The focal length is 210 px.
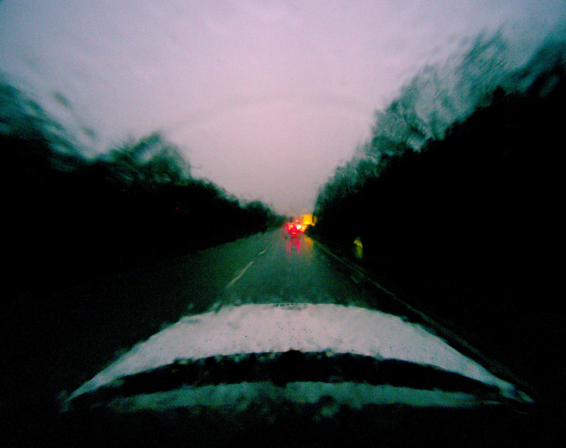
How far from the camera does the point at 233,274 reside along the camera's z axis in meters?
6.64

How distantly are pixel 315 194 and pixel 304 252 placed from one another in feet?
51.5

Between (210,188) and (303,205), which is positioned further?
(303,205)

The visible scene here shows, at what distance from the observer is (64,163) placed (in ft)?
33.9

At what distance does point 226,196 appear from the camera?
111 feet

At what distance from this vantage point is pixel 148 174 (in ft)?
54.1

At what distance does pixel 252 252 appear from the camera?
1155 centimetres

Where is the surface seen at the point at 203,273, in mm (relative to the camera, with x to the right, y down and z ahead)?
(-2632, 1594, 6707)

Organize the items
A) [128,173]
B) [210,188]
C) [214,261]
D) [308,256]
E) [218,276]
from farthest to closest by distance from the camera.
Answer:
1. [308,256]
2. [210,188]
3. [128,173]
4. [214,261]
5. [218,276]

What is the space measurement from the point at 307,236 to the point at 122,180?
46414 millimetres

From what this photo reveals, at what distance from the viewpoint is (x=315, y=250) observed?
57195 millimetres

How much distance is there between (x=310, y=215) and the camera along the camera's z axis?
189 feet

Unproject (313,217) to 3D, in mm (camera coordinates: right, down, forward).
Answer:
(7205, -1476, 57516)

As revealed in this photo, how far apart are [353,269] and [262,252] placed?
19.0ft

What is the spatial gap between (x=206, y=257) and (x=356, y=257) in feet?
22.9

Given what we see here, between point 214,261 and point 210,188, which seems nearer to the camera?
point 214,261

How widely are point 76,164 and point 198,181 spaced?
15.2 metres

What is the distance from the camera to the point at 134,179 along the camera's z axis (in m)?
15.1

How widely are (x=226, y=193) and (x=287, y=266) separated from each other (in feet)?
101

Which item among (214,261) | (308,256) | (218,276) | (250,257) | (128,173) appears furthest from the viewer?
(308,256)

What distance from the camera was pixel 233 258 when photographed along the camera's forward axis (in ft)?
32.1

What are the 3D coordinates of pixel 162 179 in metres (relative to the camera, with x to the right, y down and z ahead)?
(-11.57, -3.93, 19.74)
